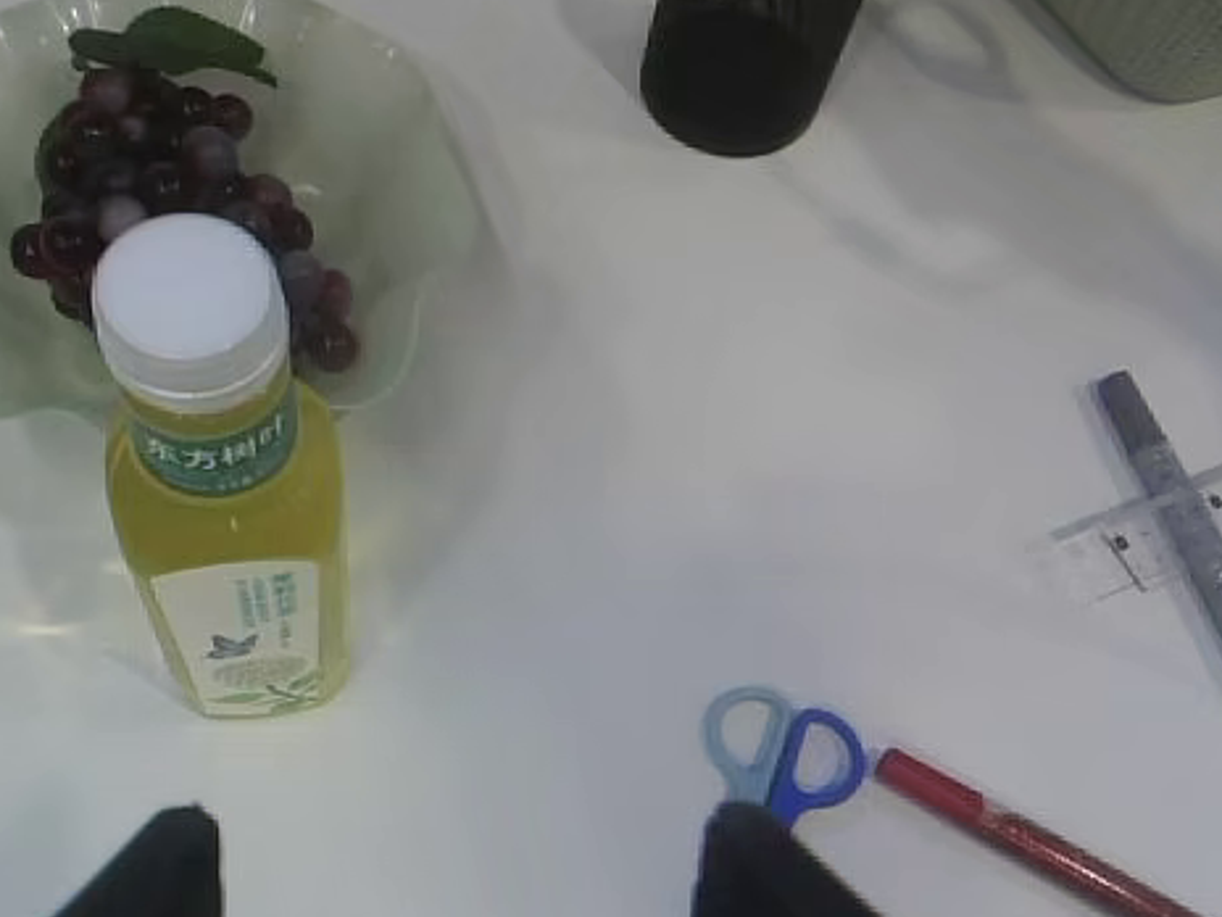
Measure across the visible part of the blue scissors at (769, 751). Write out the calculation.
Actual span ≈ 5.4 cm
Opposite edges: (704, 721), (855, 791)
Span in the image = √((855 − 704)² + (791 − 721)²) = 166 px
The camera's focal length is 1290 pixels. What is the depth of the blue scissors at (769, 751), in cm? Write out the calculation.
Distance from the camera = focal length × actual span ÷ span in the image = 1290 × 5.4 ÷ 166 = 42.0 cm
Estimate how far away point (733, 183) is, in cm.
55.2
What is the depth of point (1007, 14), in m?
0.602
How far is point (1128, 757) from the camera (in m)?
0.449
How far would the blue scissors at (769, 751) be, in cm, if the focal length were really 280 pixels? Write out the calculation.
Distance from the camera = focal length × actual span ÷ span in the image = 280 × 5.4 ÷ 166 = 9.1 cm
